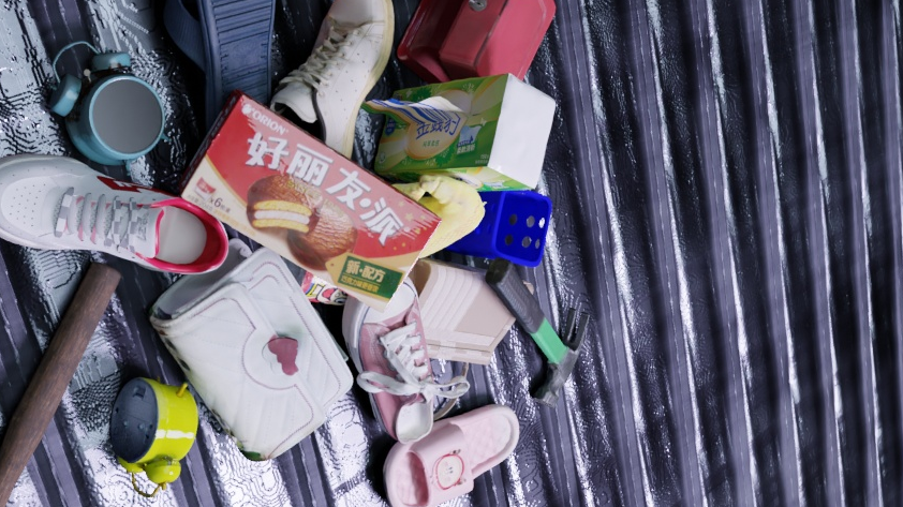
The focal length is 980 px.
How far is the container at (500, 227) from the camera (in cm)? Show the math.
Opposite edges: (447, 247), (544, 247)
Physical size across the view ≈ 11.4 cm
Size in pixels = 544 - 447 = 97 px
Distance from the camera = focal length * physical size / size in pixels = 980 * 11.4 / 97 = 115.2 cm
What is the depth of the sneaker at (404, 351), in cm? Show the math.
Opposite edges: (350, 297), (427, 434)
Physical size across the view ≈ 17.3 cm
Size in pixels = sqrt((427 - 350)^2 + (434 - 297)^2) = 157 px
Distance from the camera = focal length * physical size / size in pixels = 980 * 17.3 / 157 = 108.0 cm
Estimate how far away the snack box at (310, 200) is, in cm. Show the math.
Opposite edges: (205, 139), (413, 265)
Physical size across the view ≈ 23.6 cm
Size in pixels = sqrt((413 - 205)^2 + (265 - 139)^2) = 243 px
Distance from the camera = focal length * physical size / size in pixels = 980 * 23.6 / 243 = 95.2 cm
